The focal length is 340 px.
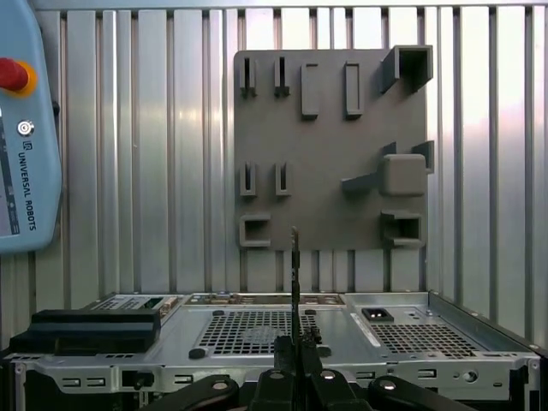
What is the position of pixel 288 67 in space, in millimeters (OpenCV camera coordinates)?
(17, -147, 349)

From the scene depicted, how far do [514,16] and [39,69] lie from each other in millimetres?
505

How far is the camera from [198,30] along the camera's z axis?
0.369m

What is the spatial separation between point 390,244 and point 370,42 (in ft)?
0.728

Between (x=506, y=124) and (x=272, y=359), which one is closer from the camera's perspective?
(x=272, y=359)

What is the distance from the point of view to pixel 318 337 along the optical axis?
0.793 feet

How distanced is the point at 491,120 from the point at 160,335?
0.395m

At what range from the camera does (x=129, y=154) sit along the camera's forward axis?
0.370 meters

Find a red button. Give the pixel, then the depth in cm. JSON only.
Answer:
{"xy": [12, 75], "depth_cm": 31.6}

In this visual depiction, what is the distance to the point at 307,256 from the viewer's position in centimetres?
37.2

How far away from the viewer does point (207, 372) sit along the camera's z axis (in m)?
0.204

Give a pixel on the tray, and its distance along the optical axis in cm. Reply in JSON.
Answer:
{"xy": [334, 197], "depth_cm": 36.6}

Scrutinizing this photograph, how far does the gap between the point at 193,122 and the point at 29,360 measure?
0.256 meters

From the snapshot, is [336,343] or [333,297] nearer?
[336,343]

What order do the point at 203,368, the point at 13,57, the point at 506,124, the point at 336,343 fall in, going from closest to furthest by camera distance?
the point at 203,368 → the point at 336,343 → the point at 13,57 → the point at 506,124

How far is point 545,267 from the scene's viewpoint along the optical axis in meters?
0.370

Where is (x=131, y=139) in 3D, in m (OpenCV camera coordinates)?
(-0.155, -0.078, 0.370)

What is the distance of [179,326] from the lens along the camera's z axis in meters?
0.271

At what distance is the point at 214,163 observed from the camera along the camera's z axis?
0.370 meters
